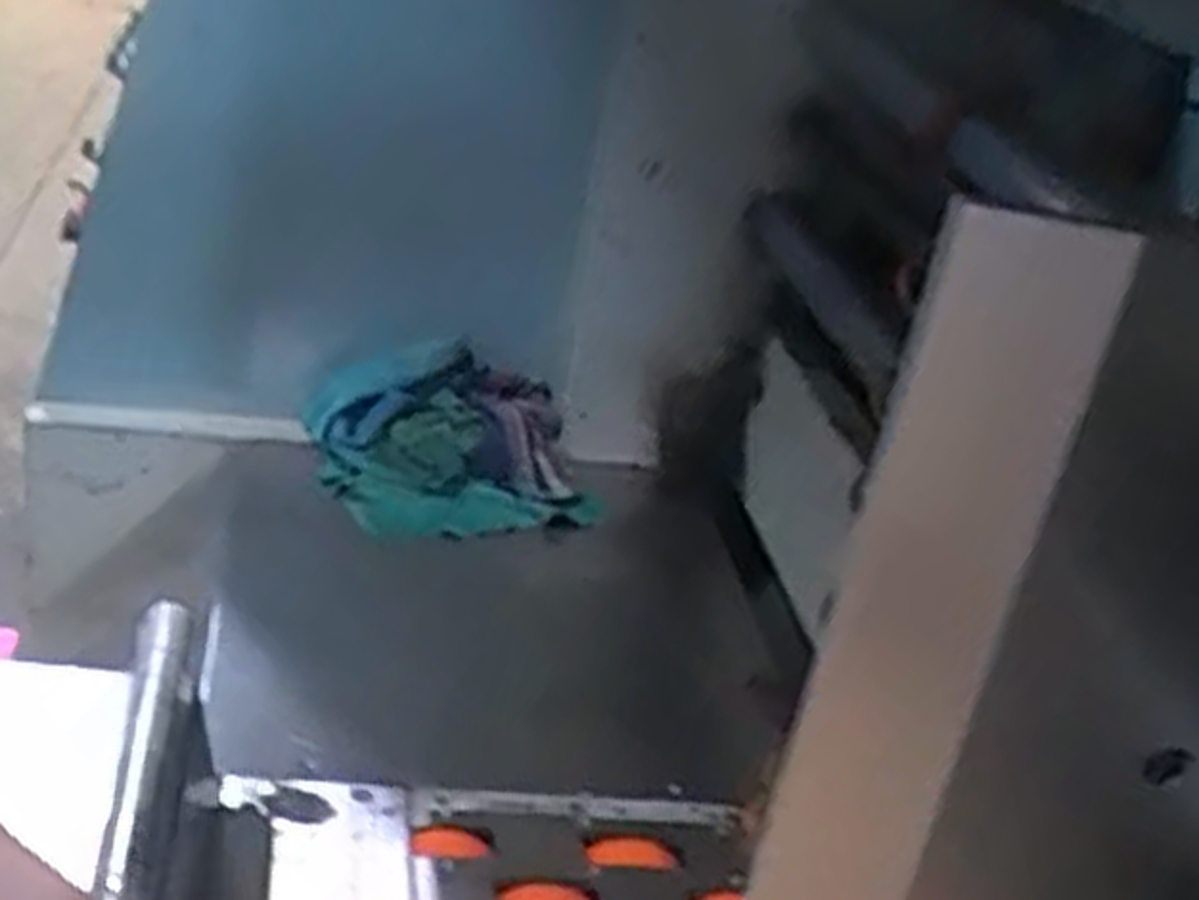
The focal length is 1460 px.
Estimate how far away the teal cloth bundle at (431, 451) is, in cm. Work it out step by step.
Endpoints: (302, 422), (561, 422)
Actual size ≈ 26.6 cm
Size in pixels = 561 - 302 = 259 px
Depth = focal length * actual size / size in pixels = 1460 * 26.6 / 259 = 149.9 cm
